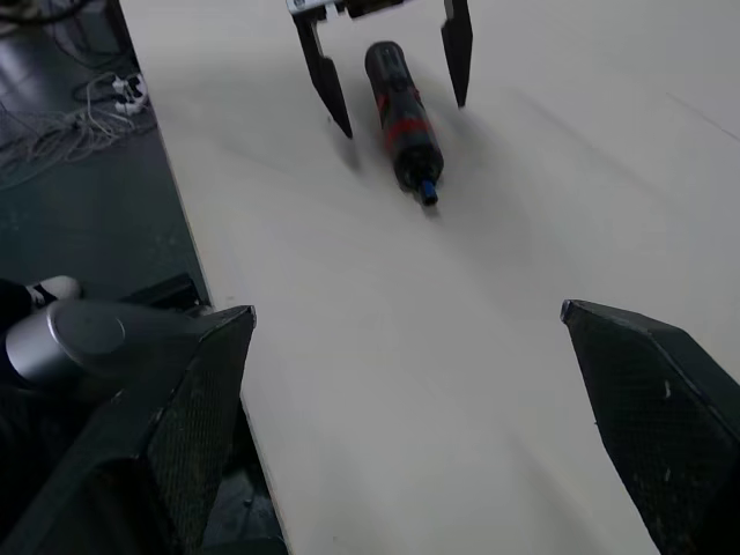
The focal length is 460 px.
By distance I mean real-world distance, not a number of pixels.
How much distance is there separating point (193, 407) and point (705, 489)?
0.239 ft

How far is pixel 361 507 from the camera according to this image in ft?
0.634

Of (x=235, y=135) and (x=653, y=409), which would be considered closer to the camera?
(x=653, y=409)

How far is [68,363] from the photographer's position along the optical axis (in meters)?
0.349

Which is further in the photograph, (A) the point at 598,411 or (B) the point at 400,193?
(B) the point at 400,193

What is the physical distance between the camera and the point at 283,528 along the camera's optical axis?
0.191 metres

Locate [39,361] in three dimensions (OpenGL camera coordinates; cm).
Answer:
(-24.5, -6.2, -33.9)

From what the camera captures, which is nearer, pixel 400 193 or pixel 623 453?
pixel 623 453

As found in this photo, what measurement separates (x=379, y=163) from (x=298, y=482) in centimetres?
21.1

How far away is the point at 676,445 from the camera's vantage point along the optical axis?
0.215 feet

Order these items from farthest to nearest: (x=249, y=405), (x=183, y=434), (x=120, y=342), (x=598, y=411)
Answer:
(x=120, y=342) → (x=249, y=405) → (x=598, y=411) → (x=183, y=434)

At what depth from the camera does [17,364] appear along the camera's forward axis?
13.12 inches

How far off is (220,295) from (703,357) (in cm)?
23.8

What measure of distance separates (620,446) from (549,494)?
109 mm

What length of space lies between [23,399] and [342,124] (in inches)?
11.71

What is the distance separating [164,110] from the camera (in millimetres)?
366

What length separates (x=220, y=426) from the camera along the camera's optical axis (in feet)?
0.266

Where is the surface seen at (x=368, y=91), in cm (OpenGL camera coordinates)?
(0.2, 14.8, -35.9)

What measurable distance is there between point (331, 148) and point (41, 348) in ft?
0.873

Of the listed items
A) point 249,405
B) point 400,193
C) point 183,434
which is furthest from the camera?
point 400,193

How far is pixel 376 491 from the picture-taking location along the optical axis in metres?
0.196

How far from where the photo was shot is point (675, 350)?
7.0 cm

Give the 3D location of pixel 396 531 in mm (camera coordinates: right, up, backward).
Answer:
(12, -103, -185)
